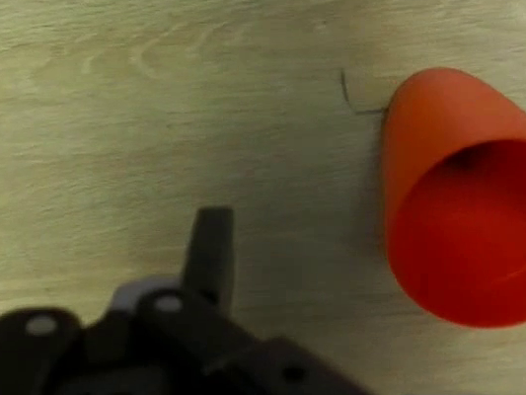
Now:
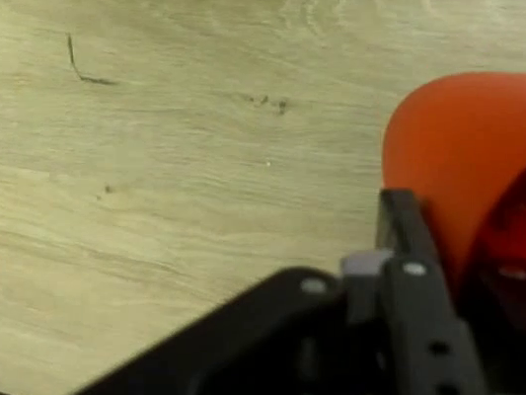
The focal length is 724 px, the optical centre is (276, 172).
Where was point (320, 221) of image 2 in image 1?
out of view
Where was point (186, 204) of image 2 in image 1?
hidden
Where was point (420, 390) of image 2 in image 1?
on the gripper
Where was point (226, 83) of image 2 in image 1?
out of view
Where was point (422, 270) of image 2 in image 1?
on the gripper
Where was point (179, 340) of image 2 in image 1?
on the gripper
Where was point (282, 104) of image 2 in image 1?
out of view
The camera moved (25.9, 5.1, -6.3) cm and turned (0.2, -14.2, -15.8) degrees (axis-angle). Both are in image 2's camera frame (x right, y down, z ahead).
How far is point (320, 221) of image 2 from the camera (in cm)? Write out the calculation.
Same point in image 1: out of view, so can't triangulate
Depth by eye ≈ 40.2 cm
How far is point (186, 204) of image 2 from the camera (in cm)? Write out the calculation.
Same point in image 1: hidden, so can't triangulate
Depth by eye ≈ 43.3 cm
